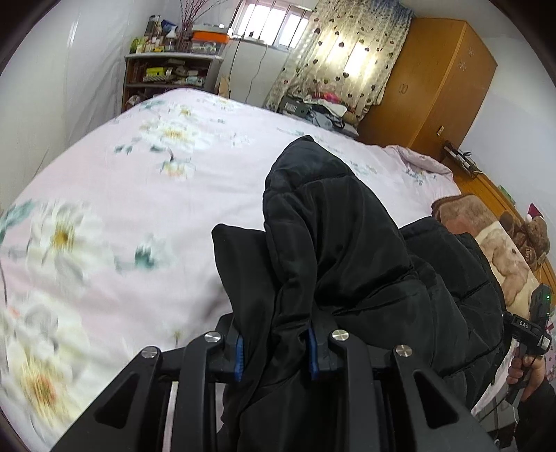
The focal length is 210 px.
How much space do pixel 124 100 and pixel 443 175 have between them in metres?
2.379

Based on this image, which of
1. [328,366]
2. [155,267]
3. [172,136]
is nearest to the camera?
[328,366]

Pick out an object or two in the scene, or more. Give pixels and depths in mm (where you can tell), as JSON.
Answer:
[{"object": "pink floral bed", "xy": [139, 195], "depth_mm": 300}, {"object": "black padded jacket", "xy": [348, 250]}]

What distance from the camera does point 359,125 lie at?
1.785 meters

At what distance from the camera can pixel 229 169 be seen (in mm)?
460

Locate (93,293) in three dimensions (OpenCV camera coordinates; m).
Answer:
(-0.211, 0.063, 0.178)

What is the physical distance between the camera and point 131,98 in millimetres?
1109

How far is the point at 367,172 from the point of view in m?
0.824

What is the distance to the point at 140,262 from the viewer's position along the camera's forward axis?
237 millimetres

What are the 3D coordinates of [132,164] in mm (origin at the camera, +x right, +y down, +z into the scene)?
(-276, -146, 332)

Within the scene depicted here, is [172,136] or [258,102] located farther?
[258,102]

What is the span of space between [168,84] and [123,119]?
1.117 meters

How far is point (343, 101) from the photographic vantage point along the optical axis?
150.6cm

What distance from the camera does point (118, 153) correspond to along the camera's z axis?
328mm

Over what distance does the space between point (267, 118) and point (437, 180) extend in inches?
43.28

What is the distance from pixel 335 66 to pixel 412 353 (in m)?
2.132

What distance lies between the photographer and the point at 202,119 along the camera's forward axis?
59.8cm

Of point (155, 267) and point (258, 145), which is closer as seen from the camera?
point (155, 267)
